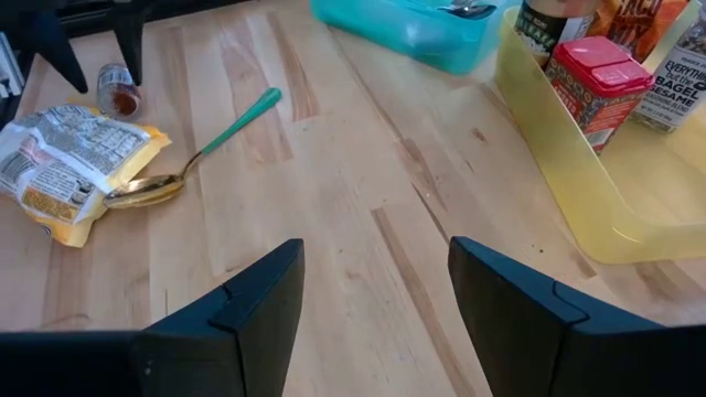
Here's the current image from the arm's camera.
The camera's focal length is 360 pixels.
(1) I need to know: is the red lid at (597,82) nearer the camera than the spoon at (188,165) is?
Solution: Yes.
(2) Please tell me the depth of pixel (40,64) as seen from the camera. In inches, please.
Solution: 17.7
(3) Can you tell how far pixel (344,355) is from the camera in inches?
Solution: 9.2
